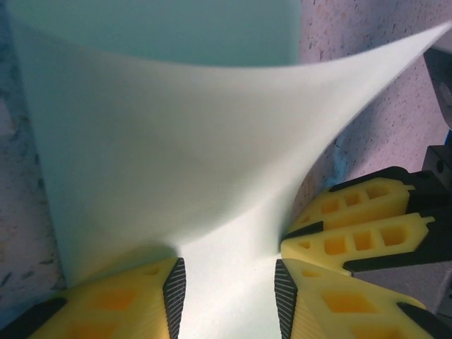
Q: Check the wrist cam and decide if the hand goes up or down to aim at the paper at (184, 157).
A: Up
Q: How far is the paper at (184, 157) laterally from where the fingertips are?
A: Left: 1.3 cm
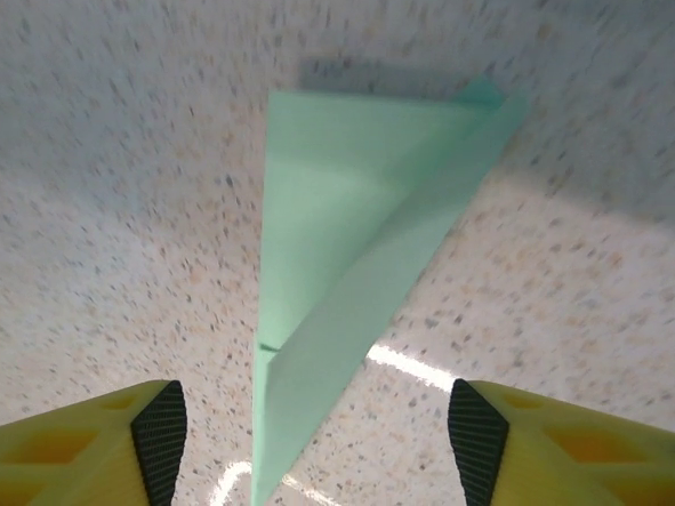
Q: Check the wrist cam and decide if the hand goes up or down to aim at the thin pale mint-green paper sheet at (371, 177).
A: Up
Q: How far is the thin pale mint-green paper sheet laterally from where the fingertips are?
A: Right: 2.0 cm
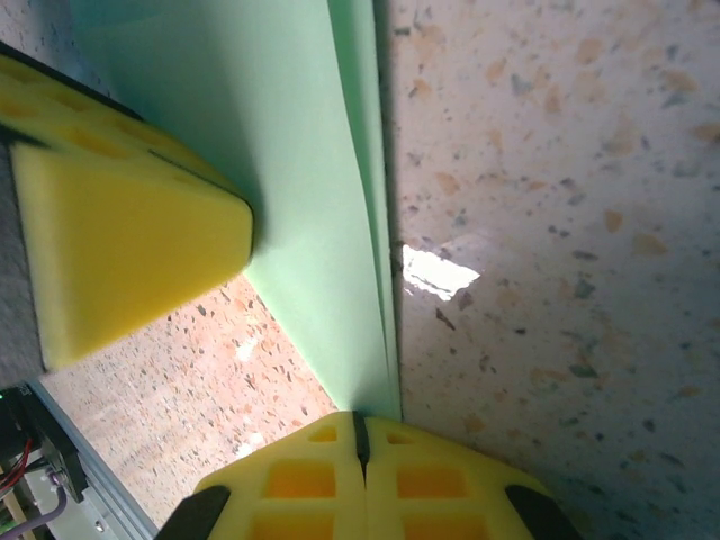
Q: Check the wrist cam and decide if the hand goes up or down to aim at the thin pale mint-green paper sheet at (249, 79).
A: Up
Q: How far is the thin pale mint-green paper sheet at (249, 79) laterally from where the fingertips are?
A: Left: 2.1 cm
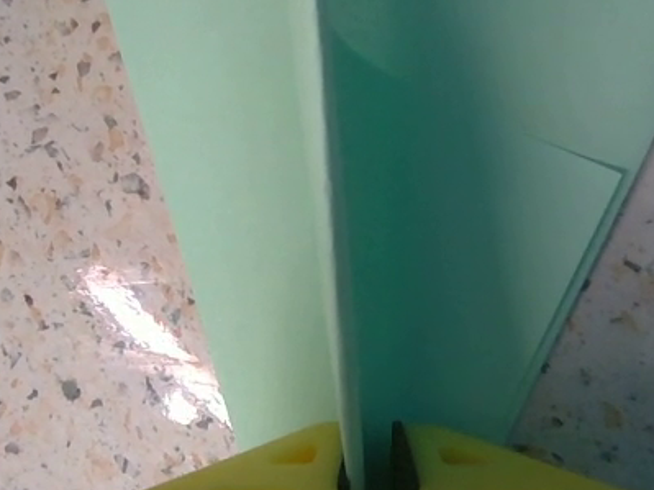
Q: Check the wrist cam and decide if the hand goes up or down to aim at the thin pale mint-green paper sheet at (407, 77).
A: Up
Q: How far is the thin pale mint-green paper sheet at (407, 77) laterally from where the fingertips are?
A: Right: 0.4 cm
